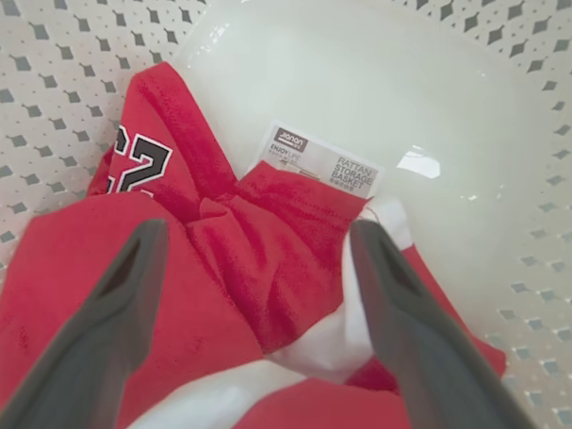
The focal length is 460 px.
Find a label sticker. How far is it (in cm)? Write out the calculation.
Position in the image: (321, 163)
Edge pixels: (261, 144), (373, 191)
Size in the image = sqrt((373 - 261)**2 + (191 - 144)**2) = 121 px
Actual size ~ 6.1 cm
Distance from the camera = focal length * actual size / size in the image = 460 * 6.1 / 121 = 23.2 cm
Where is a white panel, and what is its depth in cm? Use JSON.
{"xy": [194, 418], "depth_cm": 15.9}
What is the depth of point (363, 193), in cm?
22.8
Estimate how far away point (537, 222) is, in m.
0.179
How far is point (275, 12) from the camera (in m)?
0.224
